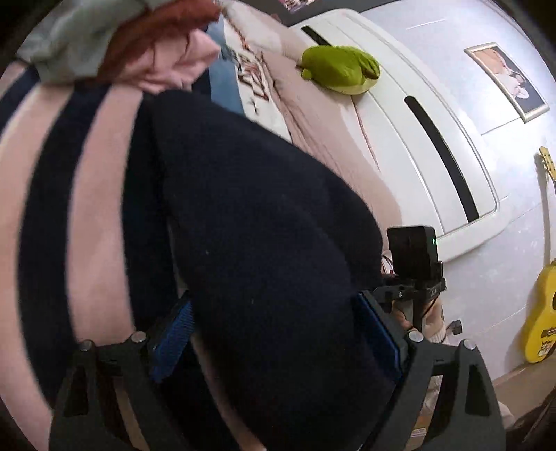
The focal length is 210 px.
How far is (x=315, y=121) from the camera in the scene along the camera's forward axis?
0.379 metres

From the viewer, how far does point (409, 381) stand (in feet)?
0.145

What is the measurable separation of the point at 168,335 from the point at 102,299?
0.126ft

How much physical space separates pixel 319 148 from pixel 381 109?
0.555 m

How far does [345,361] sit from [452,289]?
86.0 centimetres

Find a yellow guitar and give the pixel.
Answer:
(542, 312)

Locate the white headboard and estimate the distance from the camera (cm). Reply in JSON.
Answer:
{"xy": [427, 146], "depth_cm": 57.6}

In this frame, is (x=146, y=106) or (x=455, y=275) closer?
(x=146, y=106)

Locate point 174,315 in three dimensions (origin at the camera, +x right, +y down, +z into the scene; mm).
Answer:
(-47, 37, 84)

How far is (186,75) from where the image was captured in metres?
0.162

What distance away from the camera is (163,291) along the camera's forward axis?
0.329ft

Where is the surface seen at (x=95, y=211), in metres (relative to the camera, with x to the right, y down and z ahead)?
(-0.094, -0.012, 0.081)

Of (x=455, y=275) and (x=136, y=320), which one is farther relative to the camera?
(x=455, y=275)

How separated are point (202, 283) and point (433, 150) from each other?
0.827 m

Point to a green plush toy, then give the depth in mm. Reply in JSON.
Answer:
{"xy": [341, 69], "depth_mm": 448}

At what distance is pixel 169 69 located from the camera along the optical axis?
0.131m

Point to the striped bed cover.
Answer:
(87, 194)

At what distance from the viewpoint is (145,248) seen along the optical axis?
10.0cm

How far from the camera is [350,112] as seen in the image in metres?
0.624

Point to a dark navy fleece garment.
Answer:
[264,243]

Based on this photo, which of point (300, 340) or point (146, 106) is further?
point (146, 106)

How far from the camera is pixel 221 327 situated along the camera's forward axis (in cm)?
9.3
